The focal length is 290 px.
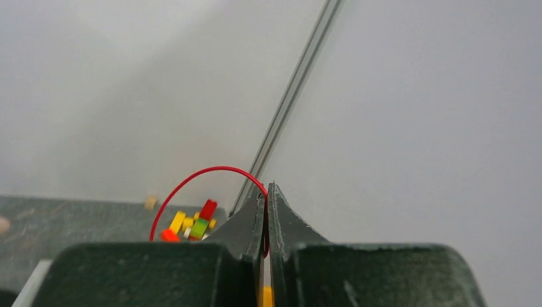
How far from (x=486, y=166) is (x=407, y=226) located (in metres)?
0.130

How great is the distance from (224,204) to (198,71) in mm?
441

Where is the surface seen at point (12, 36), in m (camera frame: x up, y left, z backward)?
(0.208, 0.458, -0.506)

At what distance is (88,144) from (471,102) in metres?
0.742

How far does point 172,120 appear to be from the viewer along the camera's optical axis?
692 mm

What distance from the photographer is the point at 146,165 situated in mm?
747

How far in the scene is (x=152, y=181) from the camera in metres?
0.781

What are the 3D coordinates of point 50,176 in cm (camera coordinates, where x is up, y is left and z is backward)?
(-5.6, 53.2, -68.2)

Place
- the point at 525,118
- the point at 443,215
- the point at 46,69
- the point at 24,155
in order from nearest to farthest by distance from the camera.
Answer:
the point at 525,118 < the point at 443,215 < the point at 46,69 < the point at 24,155

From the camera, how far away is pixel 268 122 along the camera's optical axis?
782 millimetres

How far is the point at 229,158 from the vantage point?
0.813 metres

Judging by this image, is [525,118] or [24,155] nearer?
[525,118]

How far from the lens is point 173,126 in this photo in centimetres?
70.3

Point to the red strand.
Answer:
(201, 172)

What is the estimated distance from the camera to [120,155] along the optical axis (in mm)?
707

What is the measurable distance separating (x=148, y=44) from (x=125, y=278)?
2.099 feet

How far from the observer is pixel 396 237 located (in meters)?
0.418
